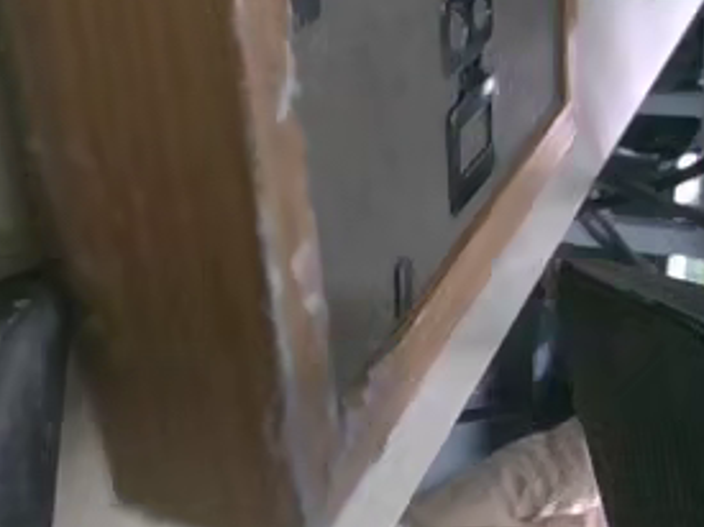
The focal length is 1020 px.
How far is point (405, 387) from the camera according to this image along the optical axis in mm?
123

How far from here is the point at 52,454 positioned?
0.09 m

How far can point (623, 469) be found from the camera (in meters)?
0.09

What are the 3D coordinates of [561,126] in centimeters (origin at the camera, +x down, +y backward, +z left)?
(-2.6, -19.6, -3.9)

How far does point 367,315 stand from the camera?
4.49 inches

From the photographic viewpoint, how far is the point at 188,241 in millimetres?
84

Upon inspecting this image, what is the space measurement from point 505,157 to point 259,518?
0.294 ft

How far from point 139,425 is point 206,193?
29 millimetres

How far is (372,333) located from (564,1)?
9.7 cm

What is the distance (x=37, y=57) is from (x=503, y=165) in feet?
0.32

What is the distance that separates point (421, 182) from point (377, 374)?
29 millimetres

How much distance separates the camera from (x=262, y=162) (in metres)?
0.08

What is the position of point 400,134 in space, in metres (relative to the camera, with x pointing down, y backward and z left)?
(-0.016, -0.123, -0.006)

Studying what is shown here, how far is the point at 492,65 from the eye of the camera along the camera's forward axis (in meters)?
0.16

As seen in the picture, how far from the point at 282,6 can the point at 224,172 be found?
1.4cm

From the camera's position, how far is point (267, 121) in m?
0.08

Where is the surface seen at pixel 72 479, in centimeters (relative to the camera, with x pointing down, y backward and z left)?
(2.3, -10.7, 3.0)

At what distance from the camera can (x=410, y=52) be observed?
12.5cm
